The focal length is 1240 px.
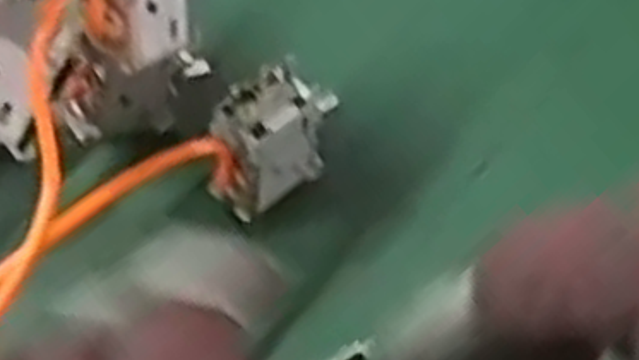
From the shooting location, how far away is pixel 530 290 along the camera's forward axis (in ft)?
1.06

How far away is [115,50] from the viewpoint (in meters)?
0.42

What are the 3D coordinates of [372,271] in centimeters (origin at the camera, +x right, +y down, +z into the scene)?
(1.9, 3.3, 44.8)

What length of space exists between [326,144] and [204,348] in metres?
0.23

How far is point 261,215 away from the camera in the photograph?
0.46 meters

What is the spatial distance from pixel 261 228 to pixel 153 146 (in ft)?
0.19

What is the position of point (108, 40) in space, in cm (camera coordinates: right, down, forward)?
(-7.1, -4.7, 41.8)

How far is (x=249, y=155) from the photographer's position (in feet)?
1.43

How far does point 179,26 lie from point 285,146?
56 millimetres

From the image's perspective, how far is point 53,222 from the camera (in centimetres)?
39.7

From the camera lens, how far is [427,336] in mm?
332

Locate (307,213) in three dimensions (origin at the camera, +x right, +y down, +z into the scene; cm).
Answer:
(-0.5, 1.3, 47.0)

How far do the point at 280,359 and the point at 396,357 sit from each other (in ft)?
0.32

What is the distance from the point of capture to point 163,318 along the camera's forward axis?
274mm

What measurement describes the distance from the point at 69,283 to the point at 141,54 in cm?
8.5

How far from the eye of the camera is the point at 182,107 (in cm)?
49.1

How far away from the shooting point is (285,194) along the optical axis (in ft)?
1.52
